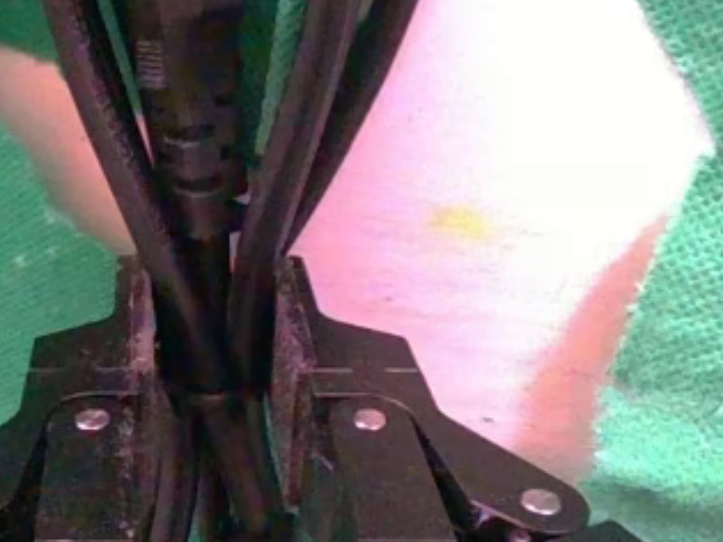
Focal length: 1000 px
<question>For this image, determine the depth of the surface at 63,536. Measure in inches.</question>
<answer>3.9 in</answer>
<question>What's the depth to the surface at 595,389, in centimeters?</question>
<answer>17.9 cm</answer>
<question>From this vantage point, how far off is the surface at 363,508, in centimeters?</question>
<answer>10.7 cm</answer>
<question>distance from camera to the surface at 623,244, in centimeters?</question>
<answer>16.9 cm</answer>
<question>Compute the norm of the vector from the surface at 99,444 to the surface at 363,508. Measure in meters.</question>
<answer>0.032 m</answer>
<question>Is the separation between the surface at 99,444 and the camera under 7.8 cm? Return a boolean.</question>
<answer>false</answer>
